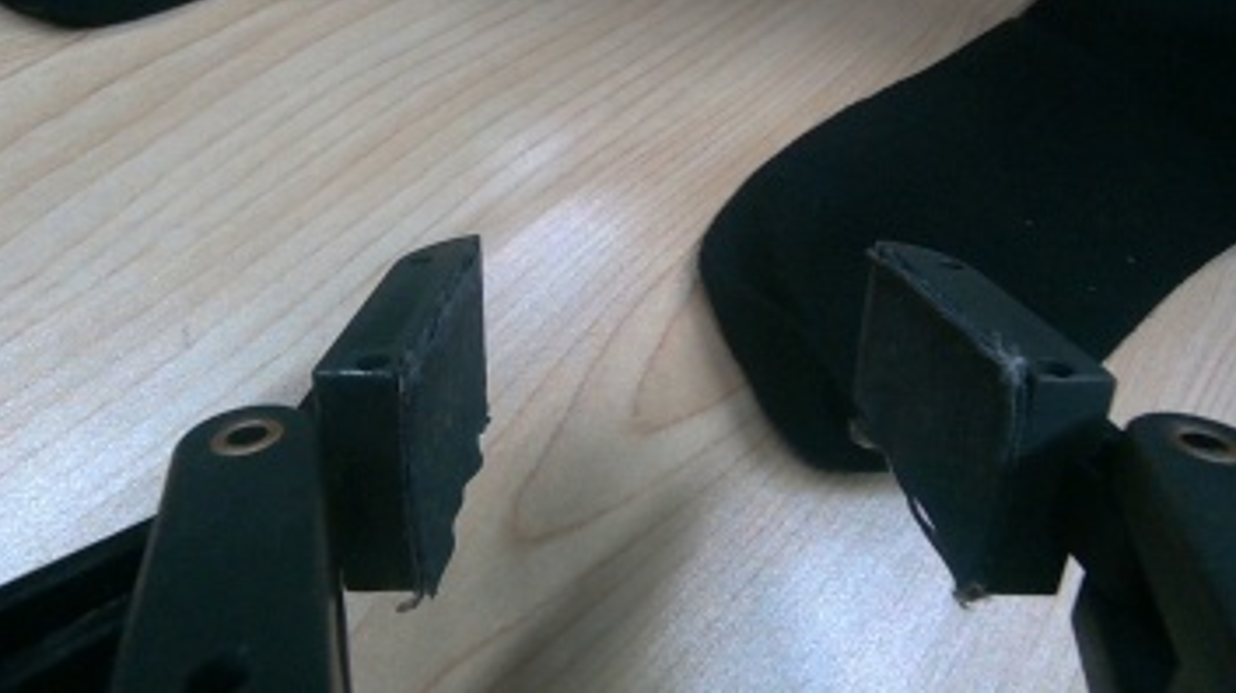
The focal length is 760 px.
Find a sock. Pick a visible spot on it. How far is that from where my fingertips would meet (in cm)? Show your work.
Where the fingertips would meet: pixel (670, 324), depth ≈ 11.4 cm
Sock: pixel (1076, 159), depth ≈ 18.8 cm
Forward = object depth - fingertip depth = 18.8 - 11.4 = 7.4 cm
Right of the fingertips ≈ 10.8 cm
Down from the fingertips ≈ -3.6 cm
Total distance = √(forward² + right² + down²) = √(7.4² + 10.8² + (-3.6)²) = 13.6 cm
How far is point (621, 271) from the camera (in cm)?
14.8
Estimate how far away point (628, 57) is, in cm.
18.1
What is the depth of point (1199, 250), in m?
0.182
